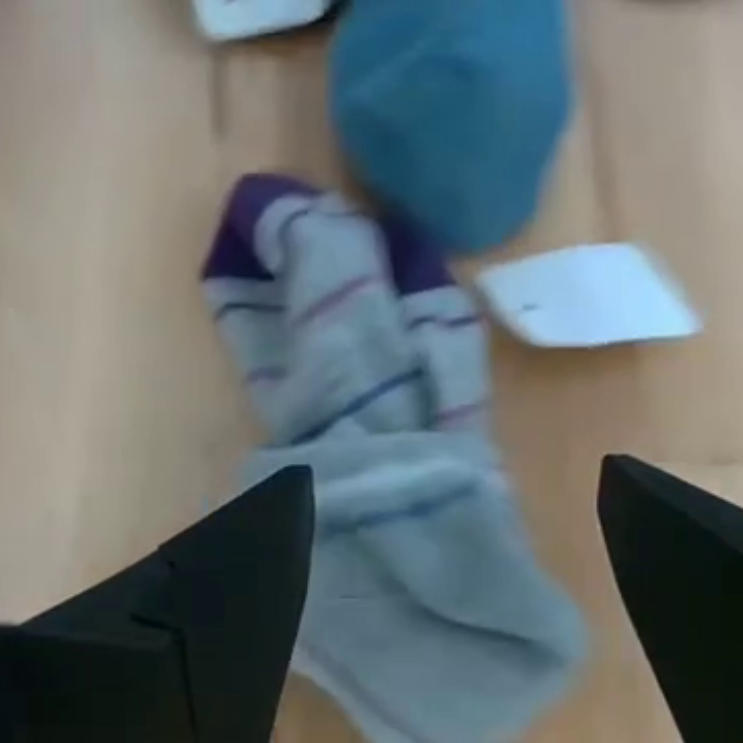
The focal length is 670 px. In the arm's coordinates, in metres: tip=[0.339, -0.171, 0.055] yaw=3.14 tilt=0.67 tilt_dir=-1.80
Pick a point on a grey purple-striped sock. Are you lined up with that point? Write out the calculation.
Grey purple-striped sock: pixel (372, 475)
Spot straight below the gripper: (446, 500)
Offset right in the image ≈ -0.013 m
Offset up in the image ≈ 0.004 m
Image right, in the arm's axes = (cos(yaw), sin(yaw)) = (cos(3.14), sin(3.14)) = (-1.000, 0.002)
Image up, in the arm's axes = (-sin(yaw), cos(yaw)) = (-0.002, -1.000)
Move = offset right × image right + offset up × image up = -0.013 × (-1.000, 0.002) + 0.004 × (-0.002, -1.000) = (0.013, -0.004) m
Target = tip + move = (0.339, -0.171) + (0.013, -0.004) = (0.352, -0.175) m
Length of the move = √(0.013² + (-0.004)²) = 0.014 m
Lined up (within 0.02 m)? 0.014 < 0.02, so yes
